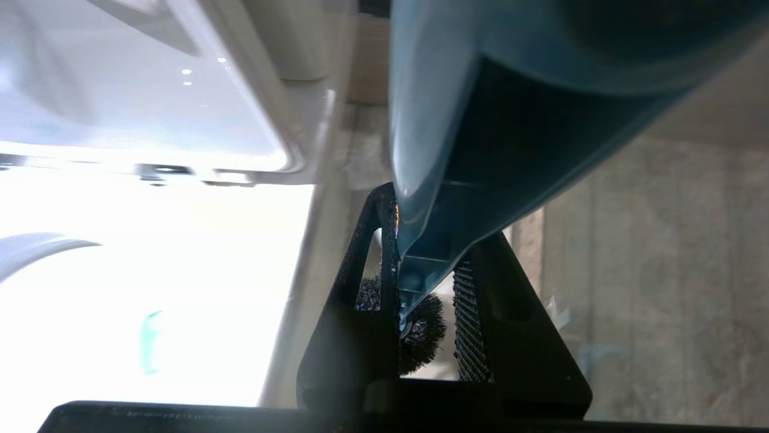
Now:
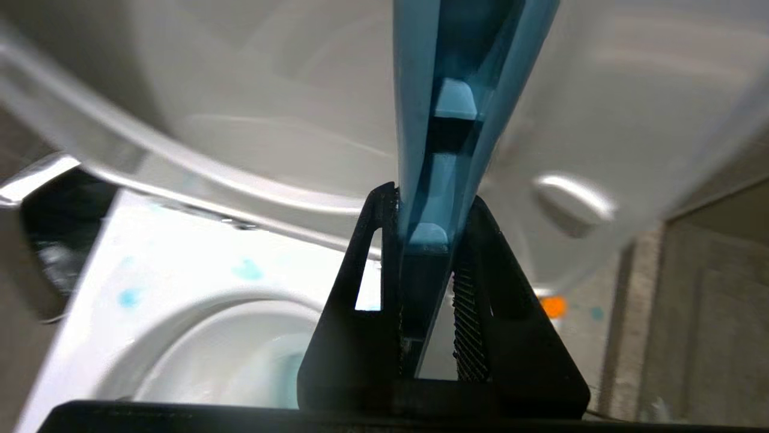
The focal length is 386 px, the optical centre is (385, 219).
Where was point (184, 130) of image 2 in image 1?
out of view
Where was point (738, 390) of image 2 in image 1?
[633, 276]
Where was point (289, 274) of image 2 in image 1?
[62, 210]
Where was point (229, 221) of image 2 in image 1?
out of view
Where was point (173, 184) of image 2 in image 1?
out of view
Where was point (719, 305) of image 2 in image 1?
[609, 201]
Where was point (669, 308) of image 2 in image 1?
[562, 213]
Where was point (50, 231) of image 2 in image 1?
out of view
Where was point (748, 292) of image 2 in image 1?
[636, 183]
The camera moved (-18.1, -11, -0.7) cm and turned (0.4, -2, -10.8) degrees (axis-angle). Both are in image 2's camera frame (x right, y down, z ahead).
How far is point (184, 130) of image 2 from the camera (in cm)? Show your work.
Match in image 1: out of view, so can't triangulate
Depth ≈ 26.1 cm
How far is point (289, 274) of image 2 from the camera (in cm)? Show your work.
Match in image 1: (62, 210)
Lens distortion: small
With the camera's turn undone = (62, 210) rotated by (-0.4, 2, 10.8) degrees = (91, 155)
Disparity in x = 91 − 289 = -198 px
Pixels from centre = 91 − 385 = -294 px
Depth = (focal length × move right − pixels from centre × move ahead) / disparity = (386 × (-18.1) − (-294) × (-0.7)) / (-198) = (-6986.6 − 205.8) / (-198) = -7192.4 / (-198) = 36.3 cm
